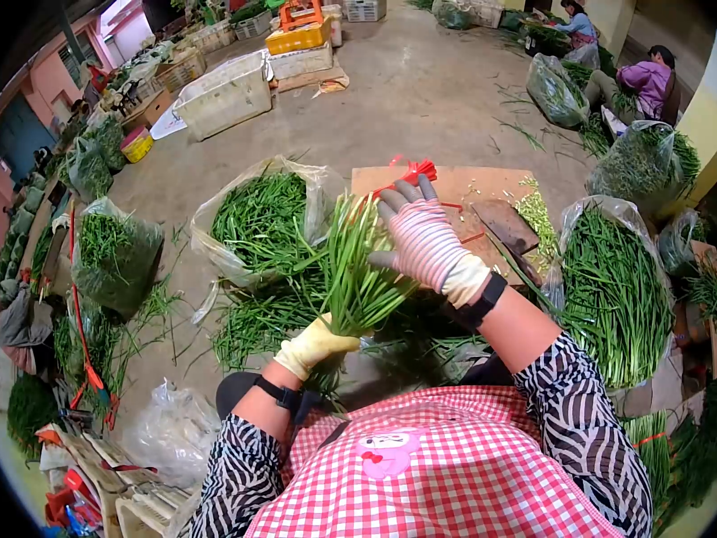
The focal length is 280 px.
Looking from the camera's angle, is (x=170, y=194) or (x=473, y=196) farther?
(x=170, y=194)

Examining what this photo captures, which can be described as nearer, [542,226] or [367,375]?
[542,226]

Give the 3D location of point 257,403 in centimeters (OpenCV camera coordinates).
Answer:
(-17.0, 22.0, 39.5)

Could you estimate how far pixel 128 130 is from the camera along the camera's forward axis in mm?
1344

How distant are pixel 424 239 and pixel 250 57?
1.933m

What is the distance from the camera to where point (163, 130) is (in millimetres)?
1624

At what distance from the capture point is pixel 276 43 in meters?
1.403

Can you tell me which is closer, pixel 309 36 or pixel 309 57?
pixel 309 36

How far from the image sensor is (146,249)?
1004 millimetres

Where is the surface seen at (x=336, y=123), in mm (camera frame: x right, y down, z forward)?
(-134, -827, 1417)

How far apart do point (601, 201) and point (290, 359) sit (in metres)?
0.982

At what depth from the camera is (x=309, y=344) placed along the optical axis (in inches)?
17.61

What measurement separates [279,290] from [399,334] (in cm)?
43.3

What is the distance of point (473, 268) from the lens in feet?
1.059

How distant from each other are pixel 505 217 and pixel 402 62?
1.978m

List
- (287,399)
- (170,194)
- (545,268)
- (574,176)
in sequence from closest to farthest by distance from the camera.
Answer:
(287,399) → (545,268) → (574,176) → (170,194)

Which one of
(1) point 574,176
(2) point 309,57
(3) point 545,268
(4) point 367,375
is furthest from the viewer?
(2) point 309,57

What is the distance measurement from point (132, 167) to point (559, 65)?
358.0 cm

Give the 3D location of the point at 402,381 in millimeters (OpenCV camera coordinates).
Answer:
(145, 379, 862)

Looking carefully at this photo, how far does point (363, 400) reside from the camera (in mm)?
851

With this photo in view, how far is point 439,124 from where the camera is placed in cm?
134.7

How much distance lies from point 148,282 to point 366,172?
1131 mm

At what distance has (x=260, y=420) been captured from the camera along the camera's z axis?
14.96 inches
